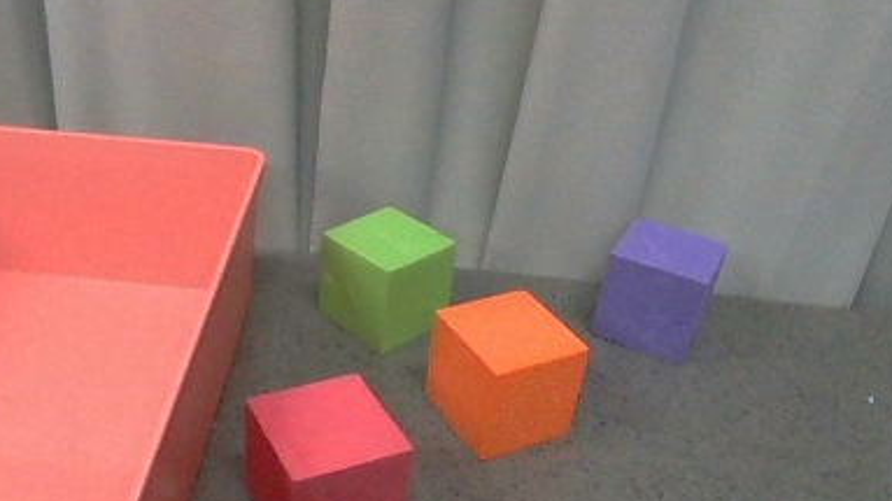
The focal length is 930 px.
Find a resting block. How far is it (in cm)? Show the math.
Pixel: (385, 266)
Endpoints: (350, 332), (412, 220)
Span in the image = √((412 - 350)² + (332 - 220)²) = 128 px
True span ≈ 8.1 cm
Depth = focal length × true span / span in the image = 930 × 8.1 / 128 = 58.9 cm
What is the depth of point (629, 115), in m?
0.597
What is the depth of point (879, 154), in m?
0.595
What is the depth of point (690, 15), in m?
0.574
